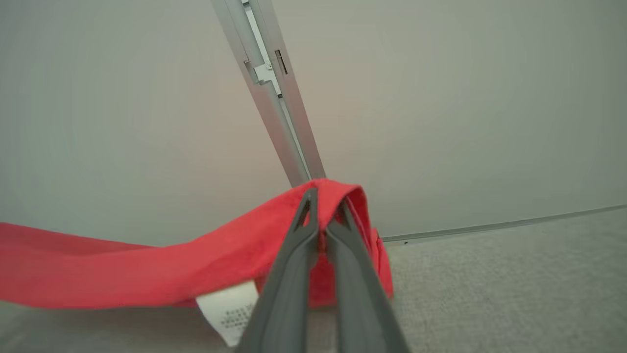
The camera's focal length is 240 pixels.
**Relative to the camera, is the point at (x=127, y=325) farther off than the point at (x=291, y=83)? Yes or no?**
no

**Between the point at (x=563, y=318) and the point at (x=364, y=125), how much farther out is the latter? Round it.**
With the point at (x=563, y=318) set to zero depth, the point at (x=364, y=125) sits at 27 cm.

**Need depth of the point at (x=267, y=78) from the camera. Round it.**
In this image, the depth of the point at (x=267, y=78) is roughly 34 cm.

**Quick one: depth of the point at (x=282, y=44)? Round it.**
Measured from the camera, the point at (x=282, y=44) is 32 cm away.

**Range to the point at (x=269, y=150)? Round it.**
Relative to the camera, the point at (x=269, y=150) sits at a depth of 41 cm.

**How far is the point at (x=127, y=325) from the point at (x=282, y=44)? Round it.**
The actual distance between the point at (x=127, y=325) and the point at (x=282, y=44) is close to 34 cm.

